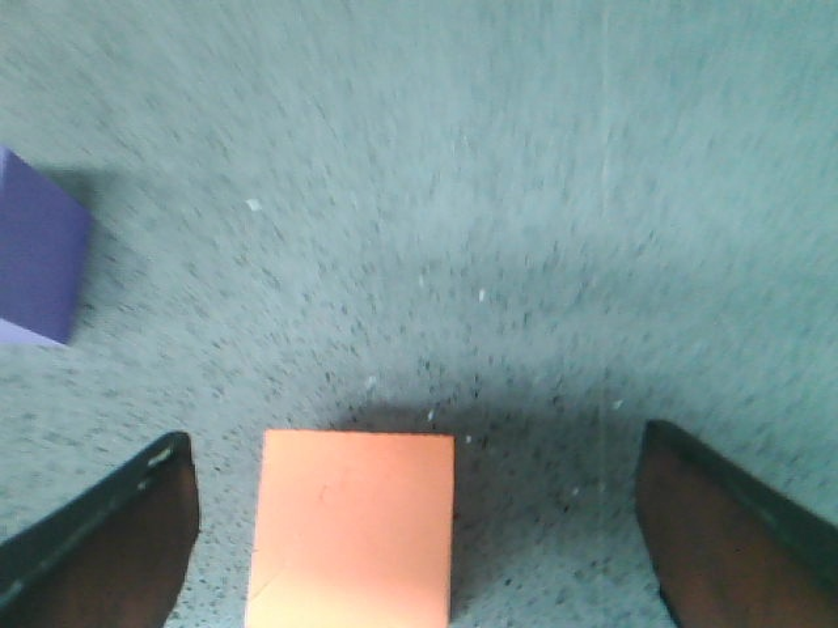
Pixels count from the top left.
Verify: TCP axis passes within 3 cm of the orange cube at [355, 525].
no

Along the approach vector, what's the offset from the TCP to the orange cube at [355, 525]?
5.6 cm

Left of the end effector or right of it, where's the purple cube at [37, 262]?
left

How far ahead, along the approach direction, is the purple cube at [37, 262] from the gripper fingers?
13.9 cm

